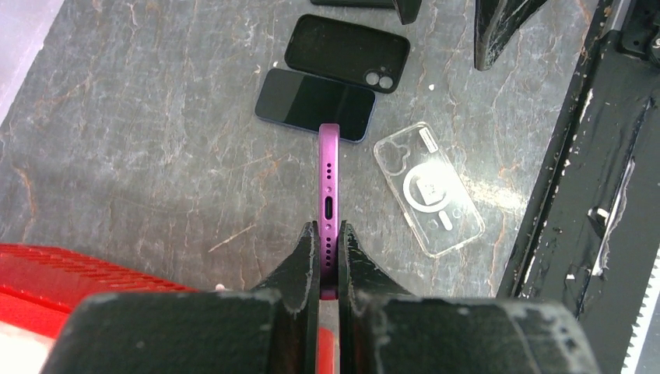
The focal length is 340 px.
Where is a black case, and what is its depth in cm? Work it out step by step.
Pixel: (338, 50)
Edges: (291, 37), (403, 67)
Apparent size = √((403 − 291)² + (67 − 37)²) = 116 px
True size ≈ 15.2 cm
Depth = focal length × true size ÷ apparent size = 340 × 15.2 ÷ 116 = 44.6 cm
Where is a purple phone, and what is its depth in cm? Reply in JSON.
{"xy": [328, 130], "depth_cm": 13.0}
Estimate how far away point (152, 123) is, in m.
0.45
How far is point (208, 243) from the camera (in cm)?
42.1
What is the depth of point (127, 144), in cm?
45.3
